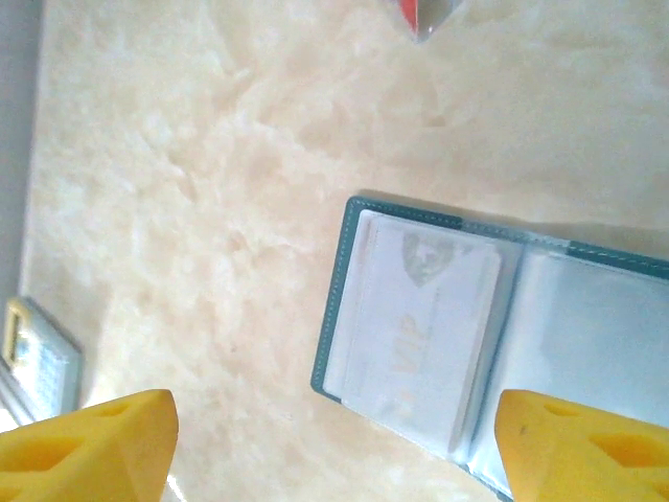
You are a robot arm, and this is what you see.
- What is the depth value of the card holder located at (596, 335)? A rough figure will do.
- 14 cm
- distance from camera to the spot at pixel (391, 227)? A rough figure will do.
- 19 cm
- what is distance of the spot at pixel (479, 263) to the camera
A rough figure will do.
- 16 cm
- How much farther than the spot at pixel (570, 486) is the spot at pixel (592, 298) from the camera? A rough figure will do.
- 8 cm
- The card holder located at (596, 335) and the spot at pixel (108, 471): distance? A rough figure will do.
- 15 cm
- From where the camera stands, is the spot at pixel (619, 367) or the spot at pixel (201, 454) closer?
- the spot at pixel (619, 367)
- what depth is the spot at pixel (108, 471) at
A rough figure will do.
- 7 cm
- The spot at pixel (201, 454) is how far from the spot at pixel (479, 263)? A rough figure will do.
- 24 cm
